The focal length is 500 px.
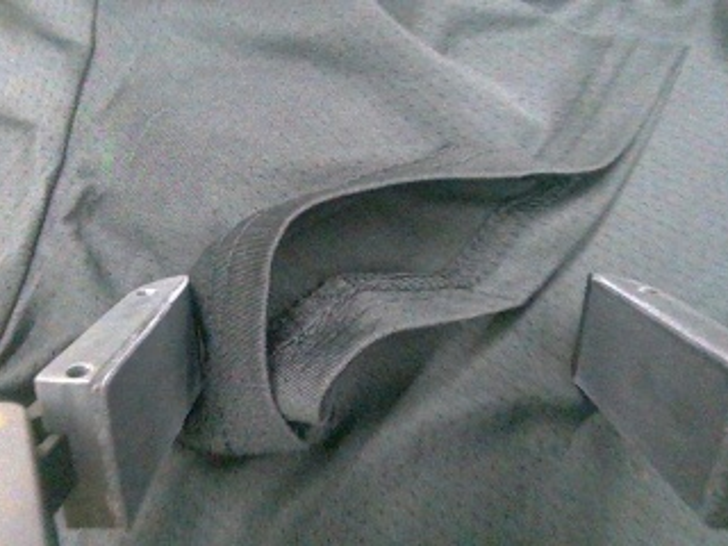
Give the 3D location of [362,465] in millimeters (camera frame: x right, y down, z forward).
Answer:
(0, 36, 92)

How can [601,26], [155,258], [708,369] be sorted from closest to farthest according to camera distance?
[708,369] < [155,258] < [601,26]

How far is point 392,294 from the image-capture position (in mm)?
107

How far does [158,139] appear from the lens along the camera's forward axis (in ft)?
0.433

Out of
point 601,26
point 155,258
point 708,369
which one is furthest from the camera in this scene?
point 601,26

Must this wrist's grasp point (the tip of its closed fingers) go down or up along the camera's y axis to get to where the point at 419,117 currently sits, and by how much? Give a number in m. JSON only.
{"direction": "up", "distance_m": 0.050}

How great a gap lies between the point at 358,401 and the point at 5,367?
73 mm

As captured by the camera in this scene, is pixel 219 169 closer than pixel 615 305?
No

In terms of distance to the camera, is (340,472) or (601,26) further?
(601,26)

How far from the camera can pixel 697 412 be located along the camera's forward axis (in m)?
0.073

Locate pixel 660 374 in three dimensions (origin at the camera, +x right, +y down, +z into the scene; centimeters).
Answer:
(4.6, 1.6, 7.9)

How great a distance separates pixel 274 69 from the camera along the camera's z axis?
15.0cm

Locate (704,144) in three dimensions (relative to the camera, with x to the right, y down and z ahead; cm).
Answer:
(9.0, -3.4, 13.6)

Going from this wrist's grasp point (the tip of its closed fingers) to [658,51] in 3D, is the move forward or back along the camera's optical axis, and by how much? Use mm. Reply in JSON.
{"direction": "forward", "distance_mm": 38}

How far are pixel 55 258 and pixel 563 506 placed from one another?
120 millimetres

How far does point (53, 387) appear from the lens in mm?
61

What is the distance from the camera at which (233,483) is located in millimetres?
93

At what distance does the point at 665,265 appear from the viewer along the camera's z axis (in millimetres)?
115

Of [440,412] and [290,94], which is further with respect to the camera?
[290,94]

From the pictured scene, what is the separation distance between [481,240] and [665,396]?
0.053 m

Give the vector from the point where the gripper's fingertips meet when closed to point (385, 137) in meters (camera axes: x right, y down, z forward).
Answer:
(0.003, -0.044, 0.021)

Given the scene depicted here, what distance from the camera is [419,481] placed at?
92 mm

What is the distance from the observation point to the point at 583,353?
0.317ft

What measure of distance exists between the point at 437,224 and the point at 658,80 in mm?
83

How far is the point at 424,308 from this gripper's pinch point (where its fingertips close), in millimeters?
17

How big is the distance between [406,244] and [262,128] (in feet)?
0.170
